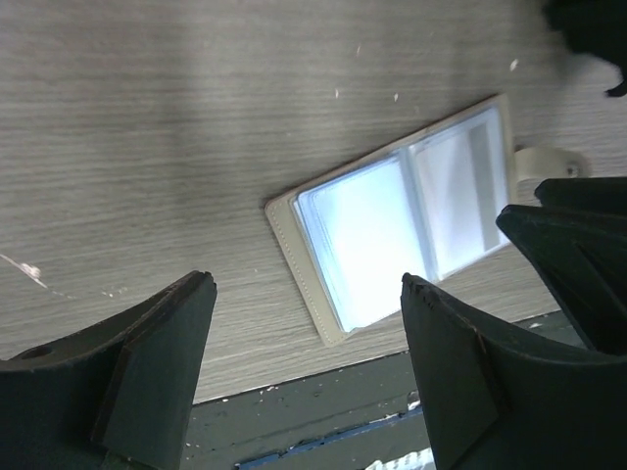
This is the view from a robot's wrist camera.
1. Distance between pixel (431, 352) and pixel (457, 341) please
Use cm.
About 2 cm.
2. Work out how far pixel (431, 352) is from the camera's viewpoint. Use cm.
Its depth is about 11 cm.
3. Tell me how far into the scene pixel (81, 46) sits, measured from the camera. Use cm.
I'd estimate 15 cm.
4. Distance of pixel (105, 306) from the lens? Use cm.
19 cm from the camera.
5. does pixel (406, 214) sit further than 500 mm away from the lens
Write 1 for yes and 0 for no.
0
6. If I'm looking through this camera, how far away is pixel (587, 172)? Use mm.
223 mm from the camera.
